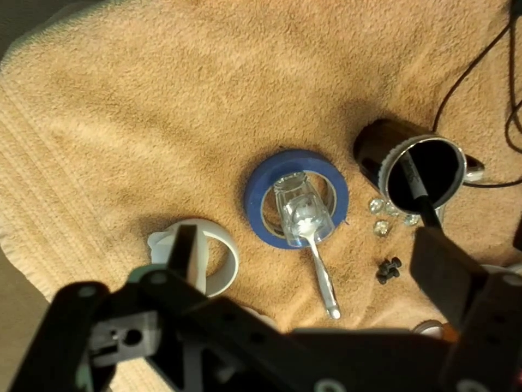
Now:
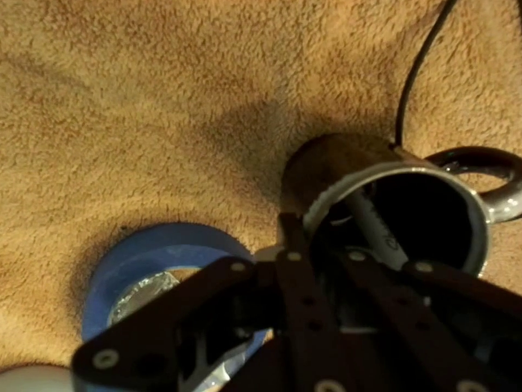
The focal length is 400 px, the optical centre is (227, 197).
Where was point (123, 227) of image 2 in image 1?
[280, 146]
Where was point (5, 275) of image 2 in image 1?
[214, 159]
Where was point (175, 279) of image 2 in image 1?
[308, 177]
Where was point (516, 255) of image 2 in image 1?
[483, 212]
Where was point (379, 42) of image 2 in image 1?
[435, 75]
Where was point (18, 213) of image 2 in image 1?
[232, 126]
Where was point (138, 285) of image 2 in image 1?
[288, 176]
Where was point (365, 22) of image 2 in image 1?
[431, 63]
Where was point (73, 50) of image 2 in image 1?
[293, 49]
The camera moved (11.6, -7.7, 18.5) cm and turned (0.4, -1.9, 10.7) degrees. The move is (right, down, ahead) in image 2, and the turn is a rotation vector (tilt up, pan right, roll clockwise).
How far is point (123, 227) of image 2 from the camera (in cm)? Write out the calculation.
Match in image 1: (280, 146)
Lens distortion: small
With the camera's turn undone = (280, 146) rotated by (-0.4, 1.9, -10.7) degrees = (283, 138)
Shift in x = 283 − 123 = 160 px
Pixels from centre = 283 − 227 = 56 px
Depth = (focal length × move right − pixels from centre × move ahead) / shift = (400 × 11.6 − 56 × 18.5) / 160 = (4640 − 1036) / 160 = 3604 / 160 = 22.5 cm
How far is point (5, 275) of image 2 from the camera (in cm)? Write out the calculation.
Match in image 1: (214, 159)
Lens distortion: small
With the camera's turn undone = (214, 159) rotated by (-0.4, 1.9, -10.7) degrees = (221, 164)
Shift in x = 221 − 5 = 216 px
Pixels from centre = 221 − 227 = -6 px
Depth = (focal length × move right − pixels from centre × move ahead) / shift = (400 × 11.6 − (-6) × 18.5) / 216 = (4640 − (-111)) / 216 = 4751 / 216 = 22.0 cm
